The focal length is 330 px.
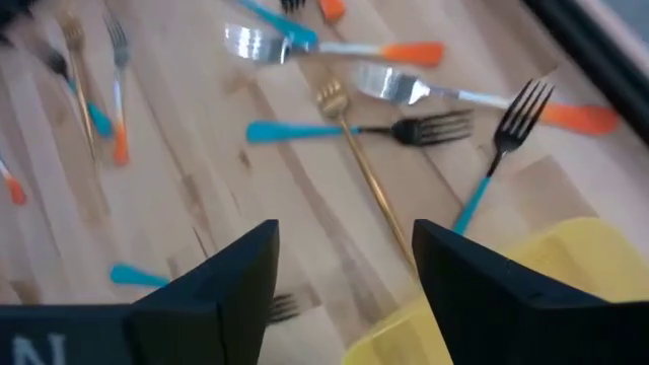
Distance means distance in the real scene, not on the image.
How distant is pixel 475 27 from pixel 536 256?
191 mm

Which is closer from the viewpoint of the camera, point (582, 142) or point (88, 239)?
point (582, 142)

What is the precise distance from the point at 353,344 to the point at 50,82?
1.583 feet

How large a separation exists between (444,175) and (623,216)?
124 mm

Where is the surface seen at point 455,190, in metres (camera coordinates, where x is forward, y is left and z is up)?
(0.268, -0.108, -0.007)

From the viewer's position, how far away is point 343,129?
299 mm

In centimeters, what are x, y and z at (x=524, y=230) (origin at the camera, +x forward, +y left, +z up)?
(25.0, -15.4, -3.7)

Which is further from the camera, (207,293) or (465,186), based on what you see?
(465,186)

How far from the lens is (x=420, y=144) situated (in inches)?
10.97

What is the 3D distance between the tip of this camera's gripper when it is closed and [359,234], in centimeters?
18.0

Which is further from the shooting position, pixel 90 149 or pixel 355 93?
pixel 90 149

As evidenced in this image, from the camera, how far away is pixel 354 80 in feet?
0.997

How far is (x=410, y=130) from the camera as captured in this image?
0.924ft

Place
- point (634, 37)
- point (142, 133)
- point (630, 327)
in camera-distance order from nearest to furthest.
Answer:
1. point (630, 327)
2. point (634, 37)
3. point (142, 133)

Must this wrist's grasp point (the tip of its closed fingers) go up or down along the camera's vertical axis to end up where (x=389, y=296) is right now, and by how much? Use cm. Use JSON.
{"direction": "down", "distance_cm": 7.6}

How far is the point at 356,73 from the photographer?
30.4cm

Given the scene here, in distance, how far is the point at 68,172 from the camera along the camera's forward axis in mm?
393

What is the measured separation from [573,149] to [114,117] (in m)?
0.456

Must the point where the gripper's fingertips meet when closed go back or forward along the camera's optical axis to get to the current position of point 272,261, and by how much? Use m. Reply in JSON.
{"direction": "back", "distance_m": 0.018}

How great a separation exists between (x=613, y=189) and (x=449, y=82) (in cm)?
14.2

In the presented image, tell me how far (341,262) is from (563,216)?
0.175 m

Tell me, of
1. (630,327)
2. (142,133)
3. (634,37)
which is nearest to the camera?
(630,327)

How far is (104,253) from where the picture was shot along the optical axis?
36.3 cm

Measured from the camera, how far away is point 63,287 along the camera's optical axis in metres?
0.375

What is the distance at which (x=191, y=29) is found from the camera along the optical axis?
36.5 cm

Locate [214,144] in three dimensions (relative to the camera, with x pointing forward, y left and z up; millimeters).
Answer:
(339, 111, 38)

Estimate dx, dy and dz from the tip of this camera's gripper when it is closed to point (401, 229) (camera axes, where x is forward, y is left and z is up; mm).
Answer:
(167, -55, -21)
